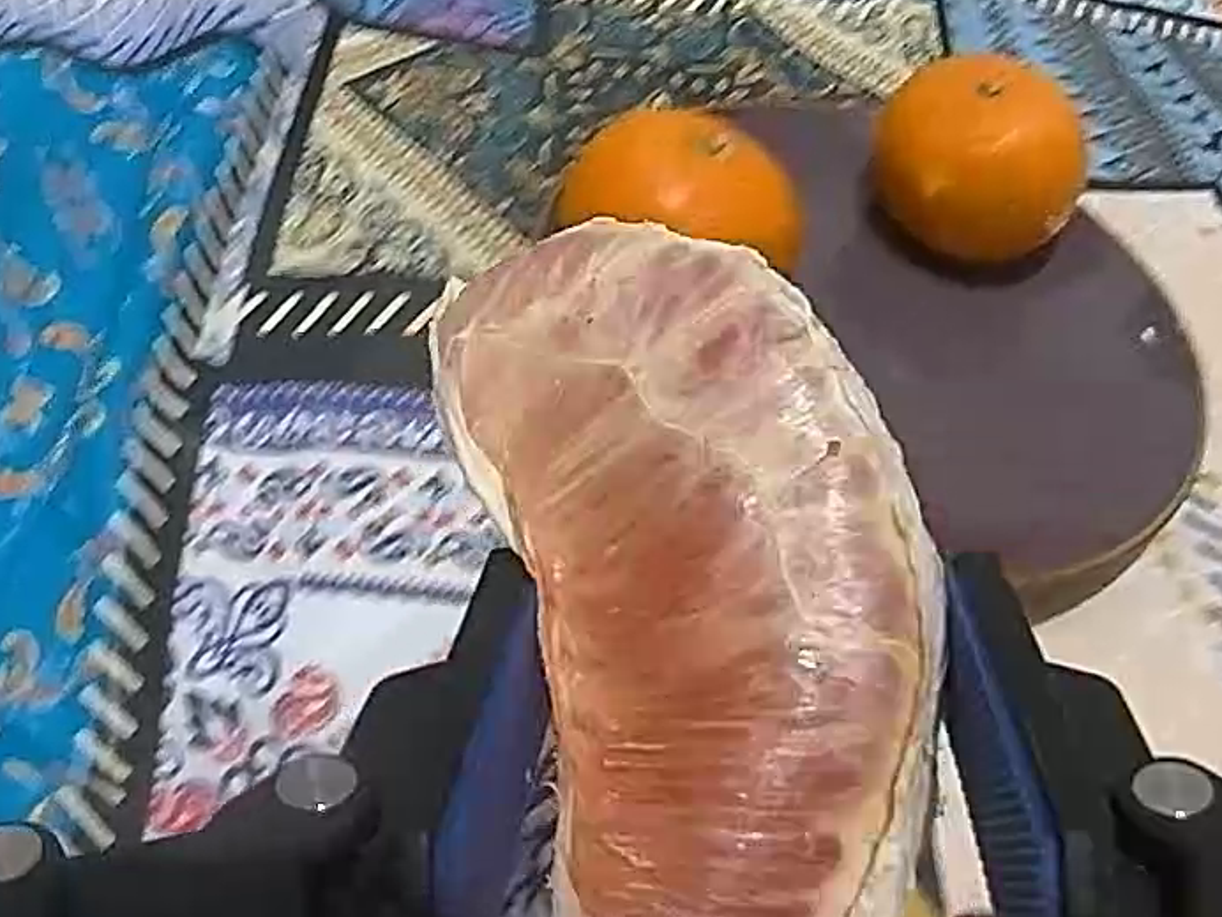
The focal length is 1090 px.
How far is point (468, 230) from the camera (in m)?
0.31
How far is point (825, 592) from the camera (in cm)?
10.1
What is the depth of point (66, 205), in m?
0.26
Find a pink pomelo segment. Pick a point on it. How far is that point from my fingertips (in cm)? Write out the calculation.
Where the fingertips would meet: pixel (749, 587), depth ≈ 13.1 cm
Pink pomelo segment: pixel (684, 460), depth ≈ 10.9 cm
Ahead = object depth − fingertip depth = 10.9 − 13.1 = -2.2 cm
Right of the fingertips ≈ -0.7 cm
Down from the fingertips ≈ -1.9 cm
Total distance = √(ahead² + right² + down²) = √((-2.2)² + (-0.7)² + (-1.9)²) = 3.0 cm
